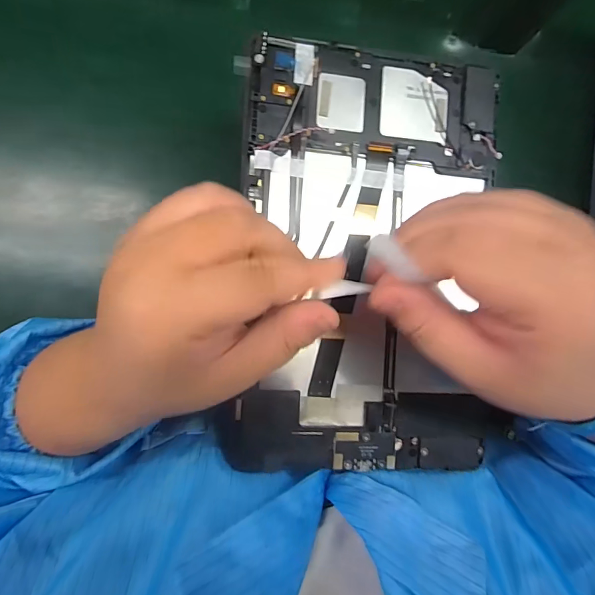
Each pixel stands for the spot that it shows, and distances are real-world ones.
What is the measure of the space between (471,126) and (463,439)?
0.607 feet

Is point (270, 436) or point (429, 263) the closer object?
point (429, 263)

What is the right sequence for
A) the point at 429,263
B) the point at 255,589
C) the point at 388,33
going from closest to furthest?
1. the point at 429,263
2. the point at 255,589
3. the point at 388,33

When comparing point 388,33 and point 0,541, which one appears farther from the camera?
point 388,33

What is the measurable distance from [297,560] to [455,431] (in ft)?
0.370

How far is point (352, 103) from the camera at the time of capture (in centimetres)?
23.0

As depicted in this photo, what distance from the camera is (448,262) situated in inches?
5.22

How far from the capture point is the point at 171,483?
0.210m

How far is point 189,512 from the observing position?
0.197 m

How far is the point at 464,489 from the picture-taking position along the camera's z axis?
0.730 ft

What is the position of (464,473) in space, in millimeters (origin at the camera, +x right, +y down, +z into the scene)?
(97, 102, 233)

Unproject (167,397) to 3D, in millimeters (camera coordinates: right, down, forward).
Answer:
(-51, 39, 158)

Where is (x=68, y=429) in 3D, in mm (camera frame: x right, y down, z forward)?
(-110, 64, 193)

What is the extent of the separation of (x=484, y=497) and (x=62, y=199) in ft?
1.201

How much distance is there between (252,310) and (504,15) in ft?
1.299

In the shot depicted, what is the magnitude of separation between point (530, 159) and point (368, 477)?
360 mm

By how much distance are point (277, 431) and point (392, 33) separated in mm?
362

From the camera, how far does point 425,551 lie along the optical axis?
0.181 metres

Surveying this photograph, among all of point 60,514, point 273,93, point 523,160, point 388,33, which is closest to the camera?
point 60,514

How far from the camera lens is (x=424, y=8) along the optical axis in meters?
0.367

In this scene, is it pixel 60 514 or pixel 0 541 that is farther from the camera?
pixel 60 514

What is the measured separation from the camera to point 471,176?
0.782 ft

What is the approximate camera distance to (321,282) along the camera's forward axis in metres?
0.156
